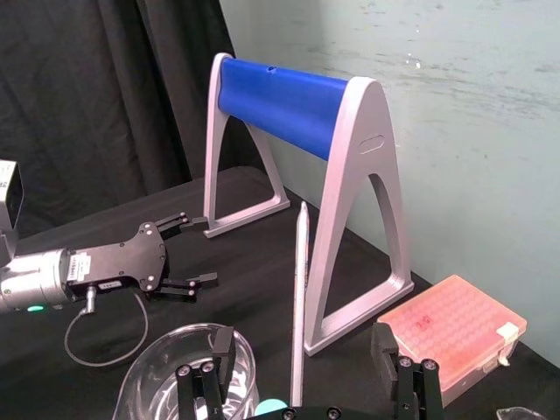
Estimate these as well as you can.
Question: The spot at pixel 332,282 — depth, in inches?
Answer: 18.6 inches

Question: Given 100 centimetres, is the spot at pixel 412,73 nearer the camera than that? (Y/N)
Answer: Y

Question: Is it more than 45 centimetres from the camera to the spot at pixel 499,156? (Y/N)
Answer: Y

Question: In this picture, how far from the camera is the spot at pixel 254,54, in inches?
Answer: 45.4 inches

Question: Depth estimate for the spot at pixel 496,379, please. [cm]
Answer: 33.2 centimetres

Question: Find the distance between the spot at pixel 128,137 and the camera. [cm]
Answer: 104.1 centimetres

